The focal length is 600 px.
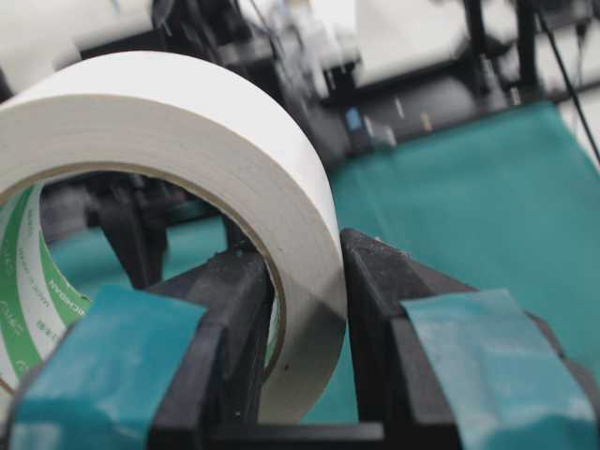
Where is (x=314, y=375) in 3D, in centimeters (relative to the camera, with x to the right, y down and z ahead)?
(0.6, 3.7, 14.2)

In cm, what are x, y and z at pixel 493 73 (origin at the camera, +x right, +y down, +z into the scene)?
(27.9, -20.0, 81.2)

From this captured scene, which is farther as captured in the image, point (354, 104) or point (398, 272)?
point (354, 104)

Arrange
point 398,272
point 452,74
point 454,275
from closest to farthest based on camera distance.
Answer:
point 398,272 → point 454,275 → point 452,74

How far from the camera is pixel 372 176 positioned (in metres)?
0.695

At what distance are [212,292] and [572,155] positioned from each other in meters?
0.617

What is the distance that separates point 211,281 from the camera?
0.105 metres

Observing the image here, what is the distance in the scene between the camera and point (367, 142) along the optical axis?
0.750m

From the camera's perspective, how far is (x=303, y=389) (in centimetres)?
14.4

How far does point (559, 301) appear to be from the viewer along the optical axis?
48.6 cm

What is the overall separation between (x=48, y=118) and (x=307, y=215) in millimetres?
53

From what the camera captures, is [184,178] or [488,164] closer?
[184,178]

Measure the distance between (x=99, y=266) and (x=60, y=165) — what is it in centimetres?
61.2

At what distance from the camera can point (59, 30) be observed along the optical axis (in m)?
1.535

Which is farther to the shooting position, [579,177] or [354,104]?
[354,104]

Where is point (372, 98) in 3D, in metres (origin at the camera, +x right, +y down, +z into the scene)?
(0.120, -0.174, 0.853)

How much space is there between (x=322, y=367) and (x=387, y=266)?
0.132ft

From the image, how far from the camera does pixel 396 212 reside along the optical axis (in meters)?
0.634

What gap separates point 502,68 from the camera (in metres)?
0.808

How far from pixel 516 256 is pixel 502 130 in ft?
0.691

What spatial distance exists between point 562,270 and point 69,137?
1.603 ft

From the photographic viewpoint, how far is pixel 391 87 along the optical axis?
0.859 meters

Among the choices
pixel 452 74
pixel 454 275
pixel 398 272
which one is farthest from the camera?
pixel 452 74
